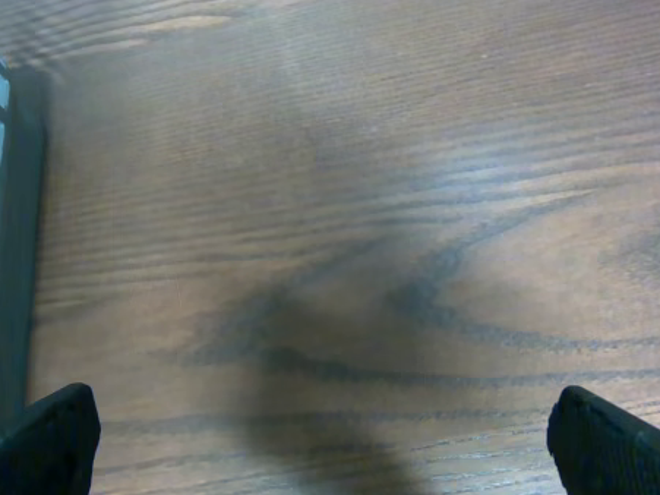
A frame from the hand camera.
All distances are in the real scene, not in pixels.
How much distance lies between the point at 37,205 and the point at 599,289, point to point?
roughly 31.0 centimeters
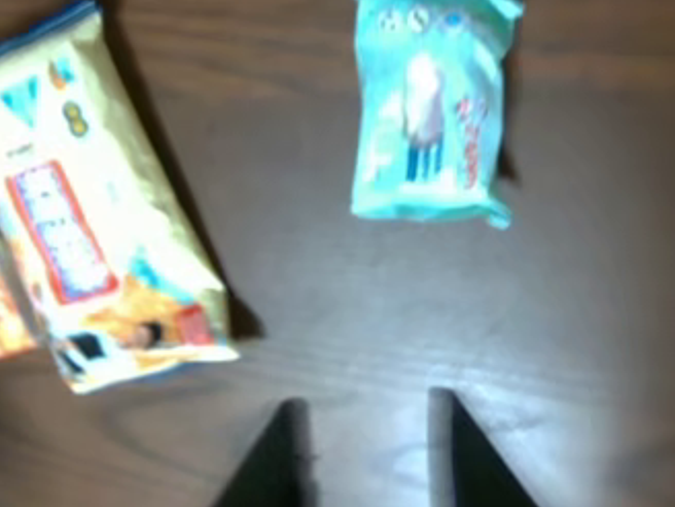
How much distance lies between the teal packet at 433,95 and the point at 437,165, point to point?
roughly 3.3 centimeters
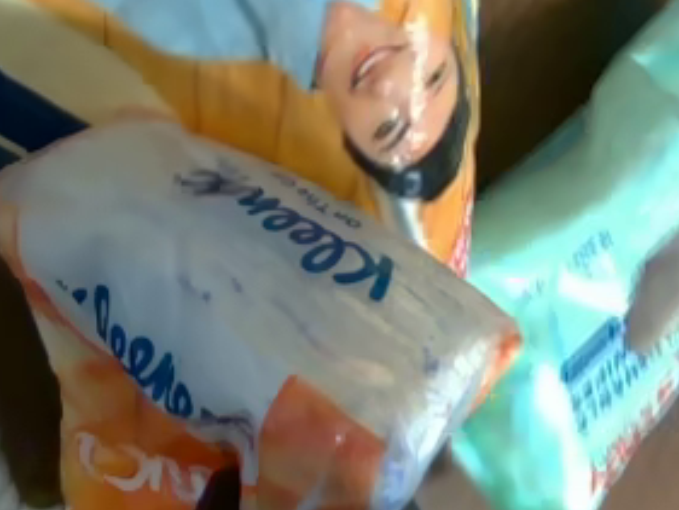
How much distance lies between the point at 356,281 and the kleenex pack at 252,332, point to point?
roughly 1.2 centimeters
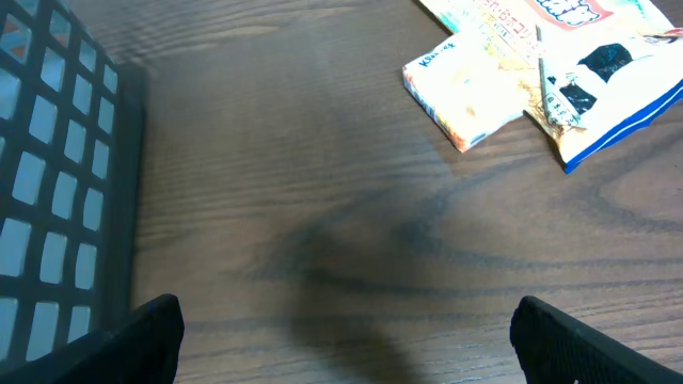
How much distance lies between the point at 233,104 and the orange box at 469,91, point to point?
roughly 18.7 centimeters
